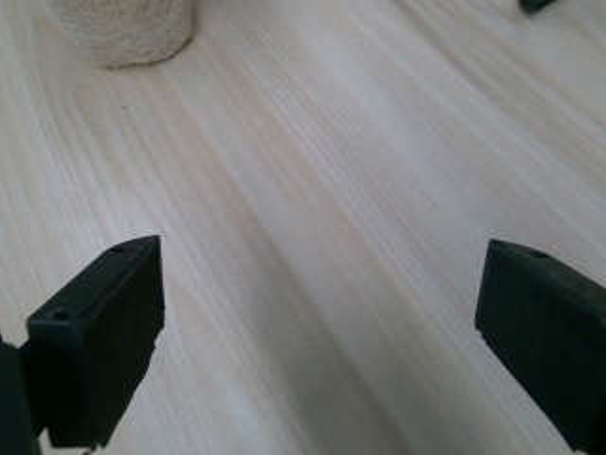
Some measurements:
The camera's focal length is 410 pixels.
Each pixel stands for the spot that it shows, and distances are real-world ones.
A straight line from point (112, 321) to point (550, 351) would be 7.8cm long.
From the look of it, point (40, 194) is 16.9cm from the camera.
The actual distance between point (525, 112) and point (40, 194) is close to 19.7cm.
